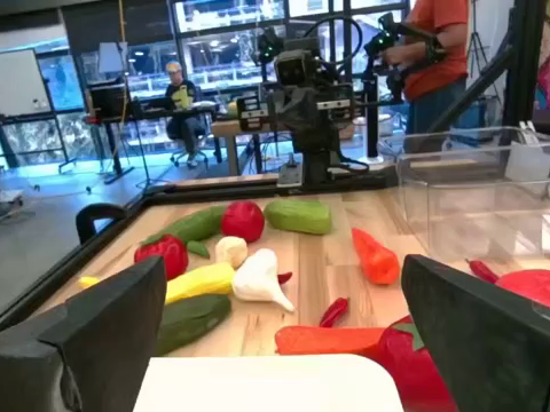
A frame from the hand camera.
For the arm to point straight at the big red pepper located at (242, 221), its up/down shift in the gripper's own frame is 0.15 m down.
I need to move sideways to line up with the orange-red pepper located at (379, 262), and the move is 0.14 m right.
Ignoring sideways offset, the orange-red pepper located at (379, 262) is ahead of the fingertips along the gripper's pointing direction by 0.28 m.
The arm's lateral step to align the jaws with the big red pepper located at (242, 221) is 0.02 m left.
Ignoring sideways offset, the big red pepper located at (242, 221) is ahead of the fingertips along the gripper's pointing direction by 0.41 m.
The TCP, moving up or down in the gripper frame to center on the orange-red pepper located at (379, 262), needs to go 0.14 m down.
